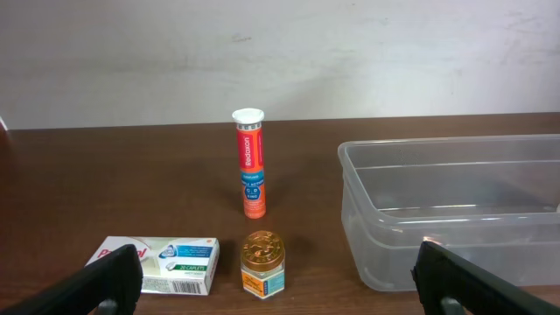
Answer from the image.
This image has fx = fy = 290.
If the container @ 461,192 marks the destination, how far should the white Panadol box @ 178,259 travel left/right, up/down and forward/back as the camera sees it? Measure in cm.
32.4 right, 5.2 up, 8.7 forward
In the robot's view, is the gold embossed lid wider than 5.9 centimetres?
No.
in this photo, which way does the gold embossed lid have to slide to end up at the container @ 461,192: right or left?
right
